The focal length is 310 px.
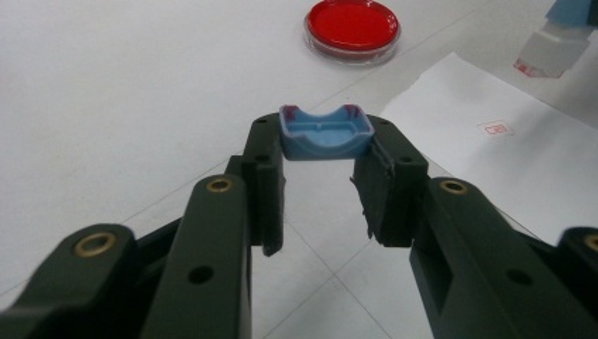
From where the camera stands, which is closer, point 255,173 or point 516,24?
point 255,173

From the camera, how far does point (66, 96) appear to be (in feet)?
0.703

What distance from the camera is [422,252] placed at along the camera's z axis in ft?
0.260

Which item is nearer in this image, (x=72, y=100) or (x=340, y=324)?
(x=340, y=324)

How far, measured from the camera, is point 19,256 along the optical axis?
15.0cm

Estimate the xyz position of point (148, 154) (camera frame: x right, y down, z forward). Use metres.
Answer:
(-0.092, -0.009, 0.188)

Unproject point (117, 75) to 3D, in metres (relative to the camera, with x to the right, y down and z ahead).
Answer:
(-0.136, -0.070, 0.229)

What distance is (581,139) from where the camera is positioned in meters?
0.202

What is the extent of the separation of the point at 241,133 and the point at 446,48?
0.622ft

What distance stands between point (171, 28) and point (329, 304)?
25.5 cm

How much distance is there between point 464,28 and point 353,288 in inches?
10.10

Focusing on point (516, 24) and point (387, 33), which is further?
point (516, 24)

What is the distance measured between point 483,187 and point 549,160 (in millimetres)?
54

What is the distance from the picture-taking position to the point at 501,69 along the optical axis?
242 mm

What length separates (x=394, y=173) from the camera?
0.254 feet

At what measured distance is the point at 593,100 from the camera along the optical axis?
224mm

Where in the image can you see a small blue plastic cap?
(325,132)

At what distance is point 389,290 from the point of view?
14.6cm
